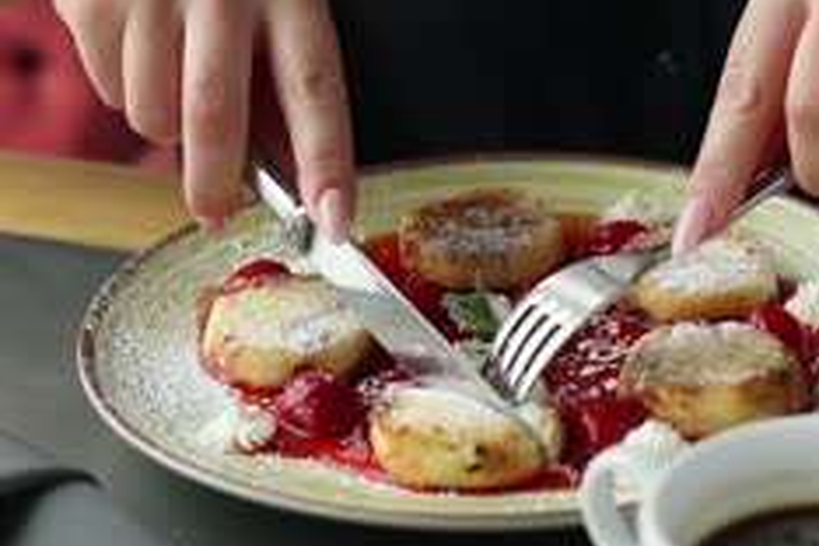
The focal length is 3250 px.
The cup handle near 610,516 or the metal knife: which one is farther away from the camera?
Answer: The metal knife.
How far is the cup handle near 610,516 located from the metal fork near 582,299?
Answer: 7 inches.
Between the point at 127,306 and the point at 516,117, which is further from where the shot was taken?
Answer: The point at 516,117.
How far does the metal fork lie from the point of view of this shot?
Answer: 41 inches.
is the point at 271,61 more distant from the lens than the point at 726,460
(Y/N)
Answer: Y.
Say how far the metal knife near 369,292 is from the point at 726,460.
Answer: 8 inches.
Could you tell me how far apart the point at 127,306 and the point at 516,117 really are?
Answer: 13 inches.
